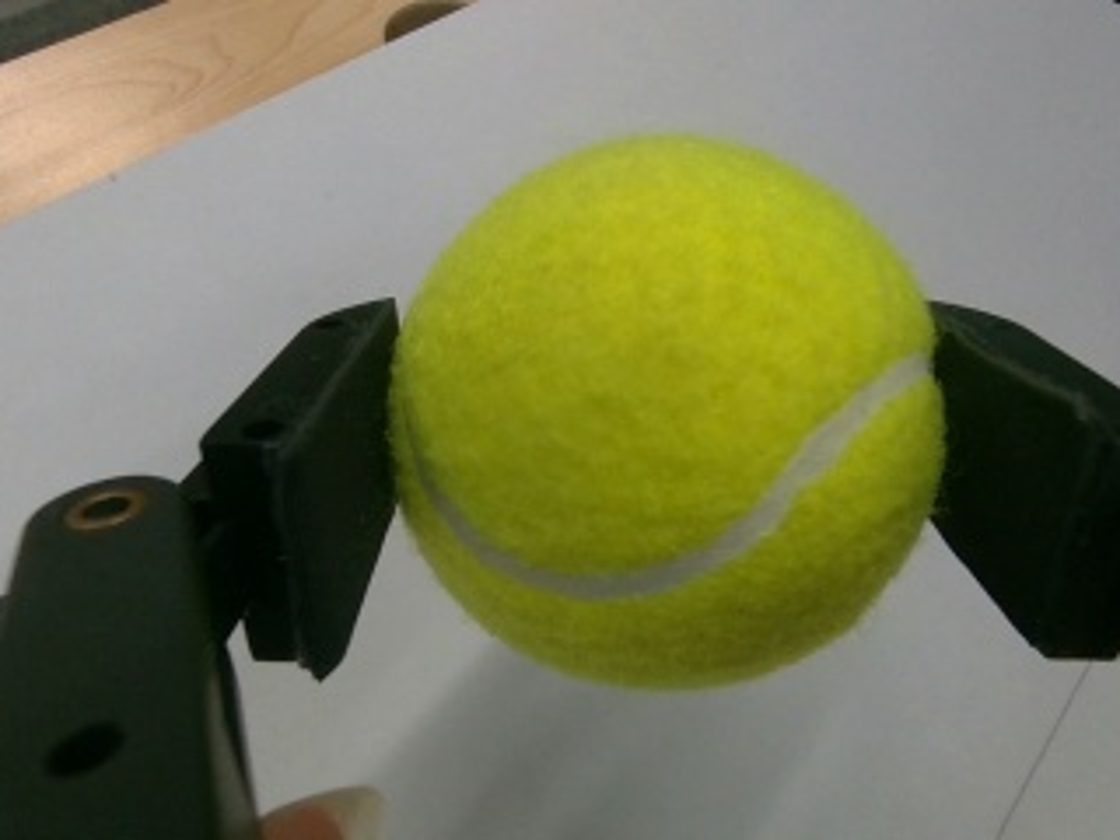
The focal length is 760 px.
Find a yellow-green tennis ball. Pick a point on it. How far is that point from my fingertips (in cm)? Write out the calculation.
Where the fingertips would meet: at (638, 387), depth ~ 10.8 cm
Yellow-green tennis ball: at (663, 400), depth ~ 6.1 cm
Ahead = object depth - fingertip depth = 6.1 - 10.8 = -4.7 cm
Right of the fingertips ~ 0.0 cm
Down from the fingertips ~ 0.3 cm
Distance = sqrt(ahead**2 + right**2 + down**2) = sqrt((-4.7)**2 + 0.0**2 + 0.3**2) = 4.7 cm
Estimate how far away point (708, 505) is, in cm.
6.2
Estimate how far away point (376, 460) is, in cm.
9.1
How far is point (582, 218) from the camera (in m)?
0.07
